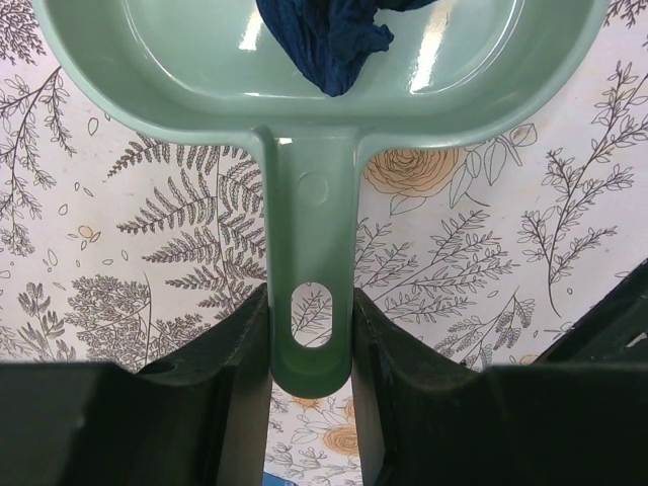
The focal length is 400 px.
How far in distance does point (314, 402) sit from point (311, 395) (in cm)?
14.2

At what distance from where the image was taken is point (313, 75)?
0.372 ft

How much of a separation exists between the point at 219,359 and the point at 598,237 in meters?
0.164

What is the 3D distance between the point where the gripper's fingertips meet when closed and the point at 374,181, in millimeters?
52

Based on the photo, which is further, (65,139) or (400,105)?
(65,139)

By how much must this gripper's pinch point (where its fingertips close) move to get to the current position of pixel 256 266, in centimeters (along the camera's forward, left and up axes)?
(4.7, 2.8, 0.8)

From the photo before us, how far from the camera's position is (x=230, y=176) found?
0.554 ft

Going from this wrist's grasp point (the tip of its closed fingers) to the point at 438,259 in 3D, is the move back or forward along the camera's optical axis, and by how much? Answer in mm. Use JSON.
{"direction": "forward", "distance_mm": 31}

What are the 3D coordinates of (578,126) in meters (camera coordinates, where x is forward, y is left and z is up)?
(0.140, -0.094, 0.043)

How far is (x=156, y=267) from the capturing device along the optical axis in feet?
0.672

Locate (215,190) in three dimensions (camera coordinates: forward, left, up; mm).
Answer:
(174, 44, 24)

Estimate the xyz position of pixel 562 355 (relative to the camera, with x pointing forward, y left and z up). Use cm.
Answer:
(20.9, -13.1, -5.8)

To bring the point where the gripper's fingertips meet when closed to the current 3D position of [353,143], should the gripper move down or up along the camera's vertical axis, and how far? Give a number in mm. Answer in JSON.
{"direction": "up", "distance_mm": 46}

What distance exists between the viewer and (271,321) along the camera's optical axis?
10.5cm

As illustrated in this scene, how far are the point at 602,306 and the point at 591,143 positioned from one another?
0.285 ft

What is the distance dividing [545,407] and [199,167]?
0.521ft

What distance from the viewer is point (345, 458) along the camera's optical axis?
68mm

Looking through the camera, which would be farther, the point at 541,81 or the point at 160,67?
the point at 160,67

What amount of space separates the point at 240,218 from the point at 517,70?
0.121 metres

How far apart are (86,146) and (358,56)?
12.5 cm

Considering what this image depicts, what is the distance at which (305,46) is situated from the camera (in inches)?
4.36

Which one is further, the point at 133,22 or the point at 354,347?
the point at 133,22

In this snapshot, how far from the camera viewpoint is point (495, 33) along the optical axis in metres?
0.119

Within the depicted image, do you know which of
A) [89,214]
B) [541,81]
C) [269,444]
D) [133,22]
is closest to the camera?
[269,444]

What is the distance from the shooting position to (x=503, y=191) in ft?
0.518

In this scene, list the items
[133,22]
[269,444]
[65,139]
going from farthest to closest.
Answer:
[65,139], [133,22], [269,444]

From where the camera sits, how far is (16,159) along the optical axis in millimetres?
177
